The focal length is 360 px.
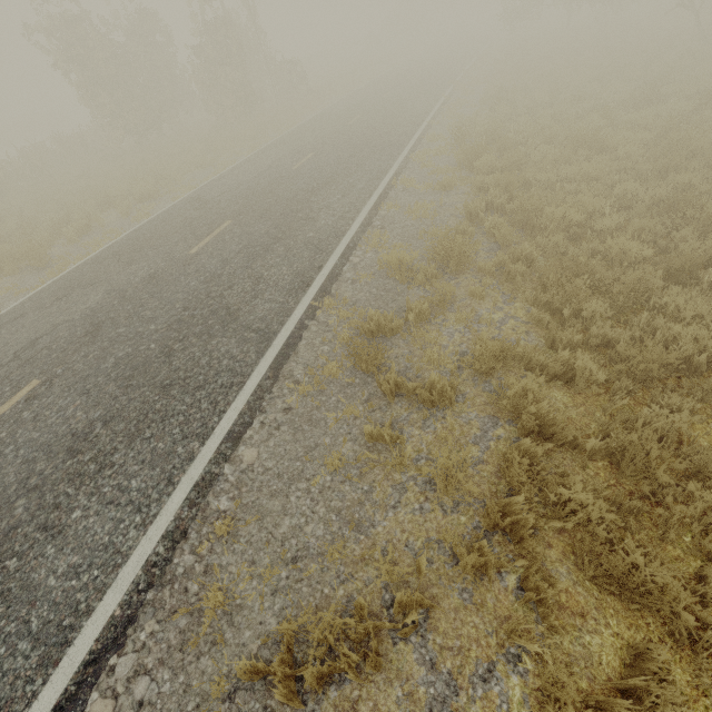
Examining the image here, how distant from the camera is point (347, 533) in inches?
138

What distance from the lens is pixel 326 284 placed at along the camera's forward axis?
6750 mm

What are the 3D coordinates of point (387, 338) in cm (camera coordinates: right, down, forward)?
(49, -27, 549)

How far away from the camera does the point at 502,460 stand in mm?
3473

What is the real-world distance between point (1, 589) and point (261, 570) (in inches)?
101

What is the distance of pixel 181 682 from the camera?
2.87 metres

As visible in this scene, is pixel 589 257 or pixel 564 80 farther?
pixel 564 80

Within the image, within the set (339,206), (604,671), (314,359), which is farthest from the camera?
(339,206)

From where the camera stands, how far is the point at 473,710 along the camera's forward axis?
2.50 m

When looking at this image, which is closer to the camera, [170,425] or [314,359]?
[170,425]

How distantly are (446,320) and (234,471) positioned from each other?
3699 millimetres

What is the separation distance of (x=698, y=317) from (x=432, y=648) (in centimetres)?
511

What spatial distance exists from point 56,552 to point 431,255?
666 centimetres

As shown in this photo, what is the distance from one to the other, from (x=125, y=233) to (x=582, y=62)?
2295cm

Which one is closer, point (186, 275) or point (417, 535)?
point (417, 535)

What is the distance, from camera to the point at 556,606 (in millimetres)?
2645

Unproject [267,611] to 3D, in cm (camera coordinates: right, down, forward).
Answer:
(-78, 224, 313)

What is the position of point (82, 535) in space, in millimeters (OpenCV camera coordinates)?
(-2844, 1871, 3707)

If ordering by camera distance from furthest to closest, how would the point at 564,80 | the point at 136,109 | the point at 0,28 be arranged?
the point at 0,28
the point at 136,109
the point at 564,80

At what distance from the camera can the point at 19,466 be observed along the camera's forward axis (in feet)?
14.6

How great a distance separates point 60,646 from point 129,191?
1604 cm
